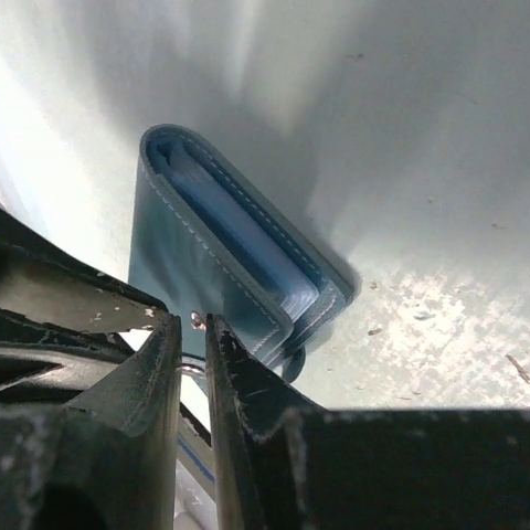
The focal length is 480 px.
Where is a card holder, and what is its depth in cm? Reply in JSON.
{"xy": [215, 267], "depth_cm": 13.9}
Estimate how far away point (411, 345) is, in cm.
12.6
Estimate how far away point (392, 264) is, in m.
0.115
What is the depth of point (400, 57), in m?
0.086
